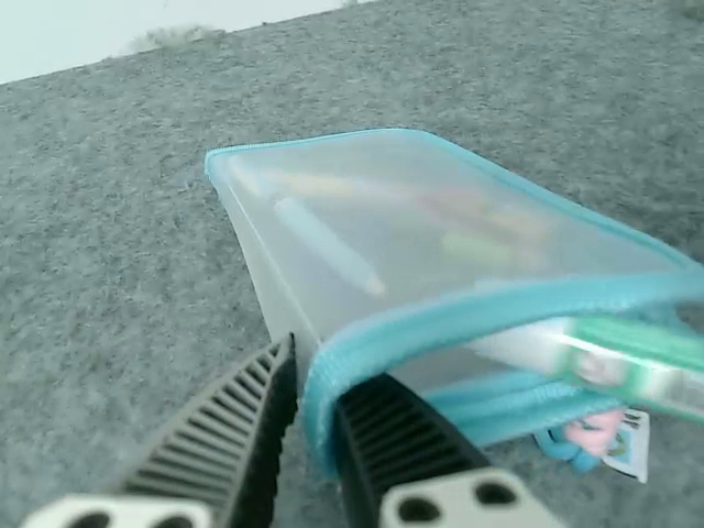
<question>depth from camera for the surface at (678, 431)
(in cm) A rough figure will do. Digits only.</question>
<answer>18</answer>
<question>Of the two, the pouch seen at (419, 243) and the surface at (179, 141), which one is farther back?</question>
<answer>surface at (179, 141)</answer>
<question>From the camera's point of view, is the surface at (17, 502) or the surface at (182, 117) farther away?</question>
<answer>surface at (182, 117)</answer>
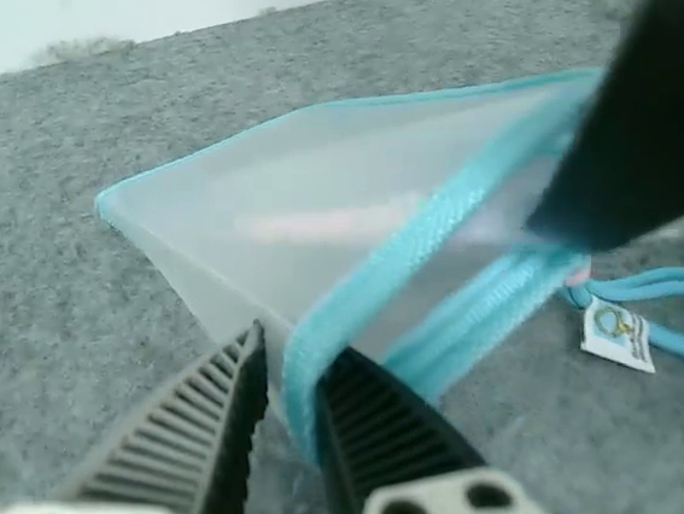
<question>depth from camera for the surface at (97, 74)
(in cm) A rough figure will do. Digits only.</question>
<answer>38</answer>
<question>Of the two, the pouch seen at (308, 200) and the surface at (538, 64), which one is farther back?</question>
<answer>surface at (538, 64)</answer>
<question>From the camera's point of view, is the surface at (633, 272) or the surface at (597, 50) farther away?</question>
<answer>surface at (597, 50)</answer>
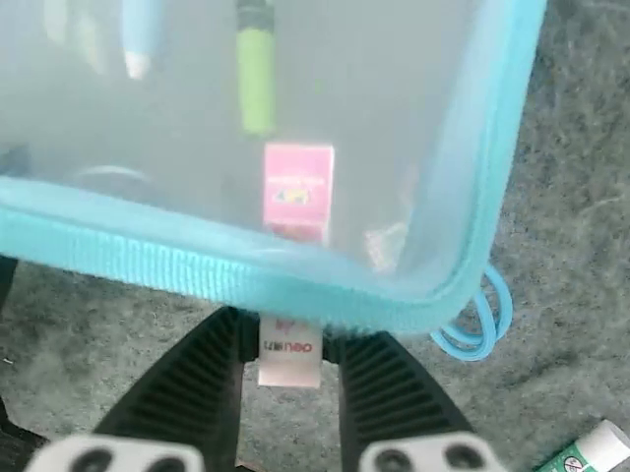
<question>depth from camera for the pink eraser seen at (290, 363)
(in cm) A rough figure will do. Digits only.</question>
<answer>12</answer>
<question>Of the two, the surface at (48, 277) and the surface at (565, 23), which one is farther back?</question>
<answer>surface at (48, 277)</answer>
<question>From the camera's point of view, is the surface at (95, 382) or the surface at (217, 324) farther away?</question>
<answer>surface at (95, 382)</answer>
